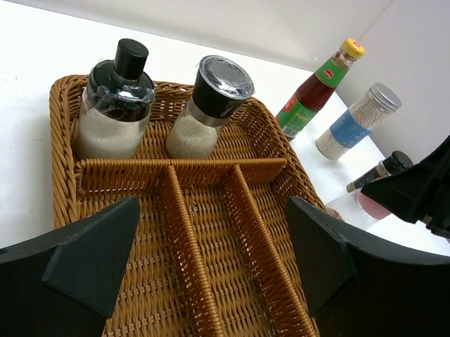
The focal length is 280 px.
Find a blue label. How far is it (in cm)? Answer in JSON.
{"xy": [347, 133], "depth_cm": 49.5}
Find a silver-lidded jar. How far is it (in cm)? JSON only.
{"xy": [223, 86], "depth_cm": 26.8}
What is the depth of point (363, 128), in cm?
47.8
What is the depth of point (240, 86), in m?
0.278
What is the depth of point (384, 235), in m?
0.474
